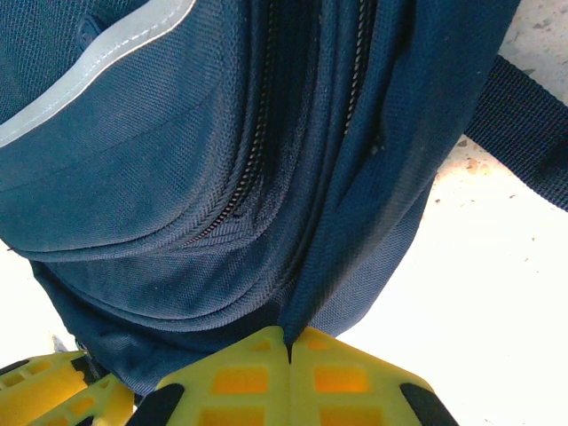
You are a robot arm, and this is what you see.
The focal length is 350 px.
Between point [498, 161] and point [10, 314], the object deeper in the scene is point [10, 314].
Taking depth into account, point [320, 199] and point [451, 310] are 7.6 cm apart.
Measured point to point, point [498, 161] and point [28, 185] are 19.4 cm apart.
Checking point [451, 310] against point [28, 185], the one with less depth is point [451, 310].
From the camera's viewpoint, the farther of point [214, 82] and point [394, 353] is point [394, 353].
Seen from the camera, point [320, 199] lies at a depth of 10.5 cm.
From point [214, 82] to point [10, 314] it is 48.5 cm.
